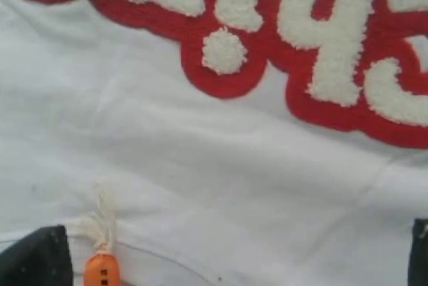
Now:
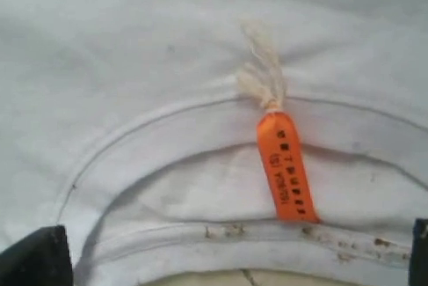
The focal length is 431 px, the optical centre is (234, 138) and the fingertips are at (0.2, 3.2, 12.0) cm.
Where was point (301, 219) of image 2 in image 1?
out of view
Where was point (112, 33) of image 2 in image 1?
out of view
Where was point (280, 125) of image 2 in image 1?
[105, 264]
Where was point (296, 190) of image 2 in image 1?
out of view
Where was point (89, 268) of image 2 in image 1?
out of view
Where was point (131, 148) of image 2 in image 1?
out of view
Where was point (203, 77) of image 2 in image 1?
[53, 215]
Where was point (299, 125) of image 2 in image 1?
[121, 265]
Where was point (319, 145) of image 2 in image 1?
[134, 284]
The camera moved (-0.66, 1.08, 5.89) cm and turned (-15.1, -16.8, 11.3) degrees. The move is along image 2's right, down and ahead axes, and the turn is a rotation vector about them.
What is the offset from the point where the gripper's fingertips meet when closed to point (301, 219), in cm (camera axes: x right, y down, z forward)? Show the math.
Match in image 1: out of view, so can't triangulate
Depth: about 15.6 cm
Right of the camera = (x - centre x) * depth / focal length = (301 - 234) * 15.6 / 431 = 2.4 cm
Down from the camera = (y - centre y) * depth / focal length = (219 - 138) * 15.6 / 431 = 2.9 cm
From the fingertips = (right, down, depth) - fingertips = (2.4, 2.9, 15.6) - (0.2, 3.2, 12.0) = (2.2, -0.3, 3.6) cm
Between the fingers? no
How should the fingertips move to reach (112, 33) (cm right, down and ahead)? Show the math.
Match in image 1: out of view, so can't triangulate
Depth: about 15.0 cm
Right of the camera = (x - centre x) * depth / focal length = (112 - 234) * 15.0 / 431 = -4.2 cm
Down from the camera = (y - centre y) * depth / focal length = (33 - 138) * 15.0 / 431 = -3.7 cm
From the fingertips = (right, down, depth) - fingertips = (-4.2, -3.7, 15.0) - (0.2, 3.2, 12.0) = (-4.4, -6.9, 3.0) cm
Between the fingers? no
